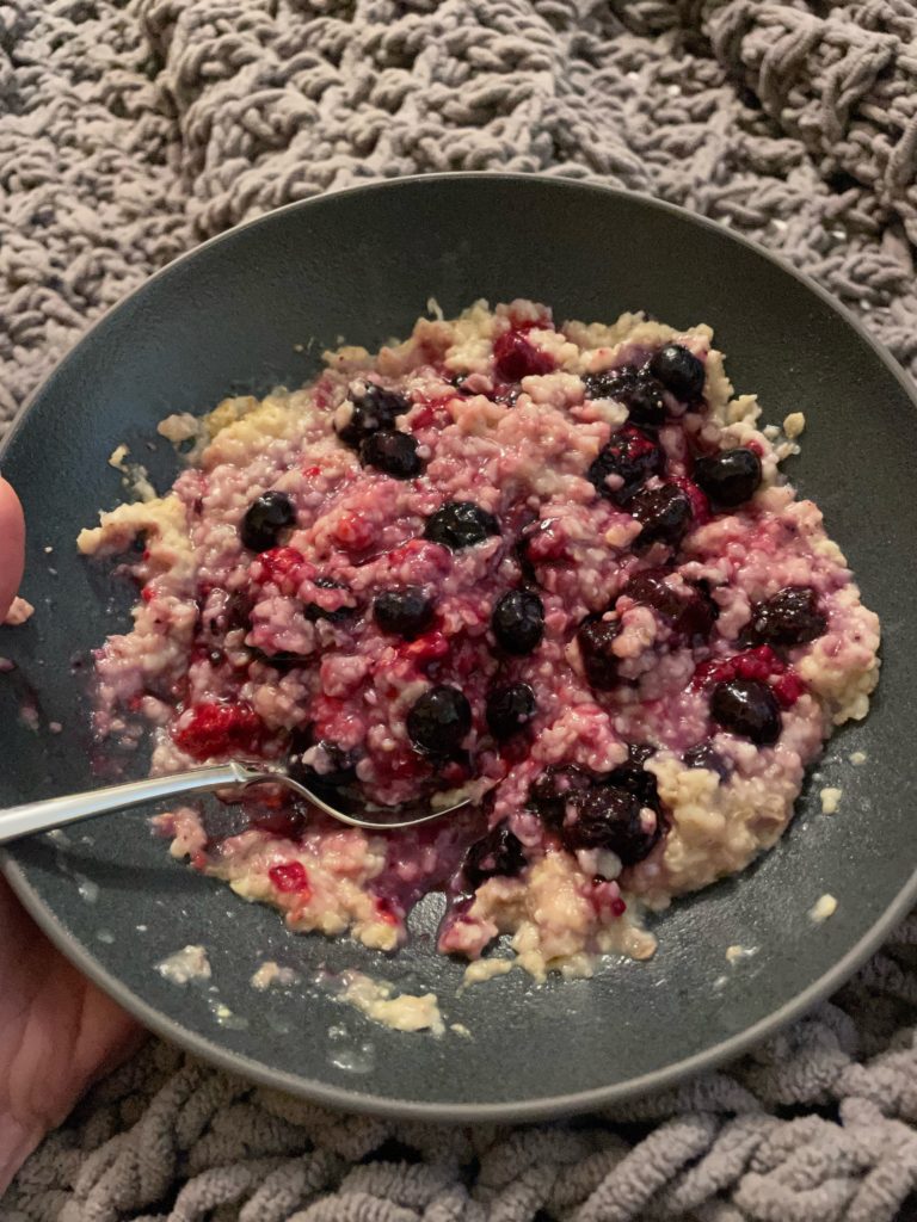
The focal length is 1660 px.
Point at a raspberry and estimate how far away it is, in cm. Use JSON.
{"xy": [219, 729], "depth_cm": 38.5}
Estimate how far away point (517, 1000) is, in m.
0.358
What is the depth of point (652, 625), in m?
0.375
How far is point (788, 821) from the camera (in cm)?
37.0
